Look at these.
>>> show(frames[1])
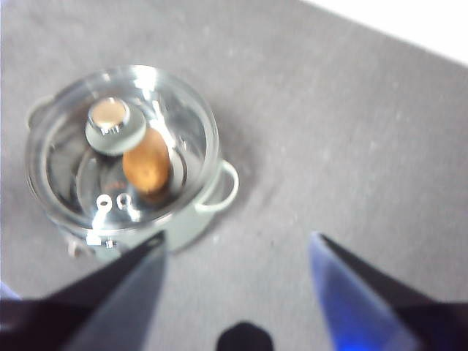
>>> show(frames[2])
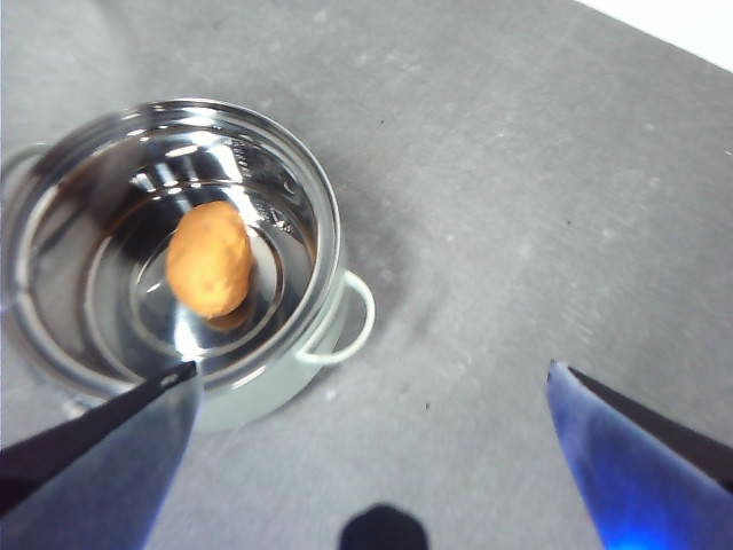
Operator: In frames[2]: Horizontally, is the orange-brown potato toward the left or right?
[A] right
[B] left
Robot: [B] left
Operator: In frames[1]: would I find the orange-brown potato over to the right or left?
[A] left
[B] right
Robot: [A] left
